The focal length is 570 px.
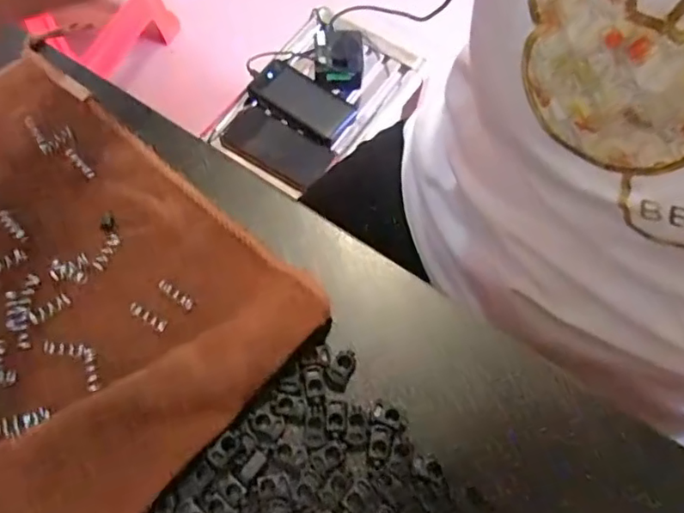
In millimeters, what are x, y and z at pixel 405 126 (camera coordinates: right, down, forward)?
(53, -117, 505)

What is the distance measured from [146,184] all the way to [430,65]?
694 millimetres

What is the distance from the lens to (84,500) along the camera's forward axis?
0.720 feet

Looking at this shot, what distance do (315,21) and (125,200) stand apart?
2.380 feet

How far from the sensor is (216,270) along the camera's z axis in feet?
0.873

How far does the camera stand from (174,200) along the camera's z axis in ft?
0.918

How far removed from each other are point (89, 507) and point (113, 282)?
96 millimetres

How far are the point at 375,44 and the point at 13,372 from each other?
0.753 metres

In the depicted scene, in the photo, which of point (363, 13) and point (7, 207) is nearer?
point (7, 207)

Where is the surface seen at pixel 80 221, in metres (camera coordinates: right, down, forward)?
(-0.132, -0.018, 0.274)

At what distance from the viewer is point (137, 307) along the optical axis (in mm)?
258

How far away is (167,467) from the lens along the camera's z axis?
8.87 inches

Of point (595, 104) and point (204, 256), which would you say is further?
point (204, 256)

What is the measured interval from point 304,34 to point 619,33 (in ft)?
2.519

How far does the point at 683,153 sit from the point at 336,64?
0.634 meters

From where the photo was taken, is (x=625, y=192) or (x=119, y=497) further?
(x=625, y=192)

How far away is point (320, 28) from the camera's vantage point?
2.875 feet

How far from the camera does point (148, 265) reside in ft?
0.876

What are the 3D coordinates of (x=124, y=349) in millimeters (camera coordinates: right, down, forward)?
(-99, 41, 250)

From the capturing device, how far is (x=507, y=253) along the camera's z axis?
0.350 m

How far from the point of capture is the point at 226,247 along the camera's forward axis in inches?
10.66

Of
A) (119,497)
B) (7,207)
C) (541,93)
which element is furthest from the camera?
(7,207)

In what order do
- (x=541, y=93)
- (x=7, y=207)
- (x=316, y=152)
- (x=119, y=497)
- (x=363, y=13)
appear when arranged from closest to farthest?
(x=119, y=497), (x=541, y=93), (x=7, y=207), (x=316, y=152), (x=363, y=13)
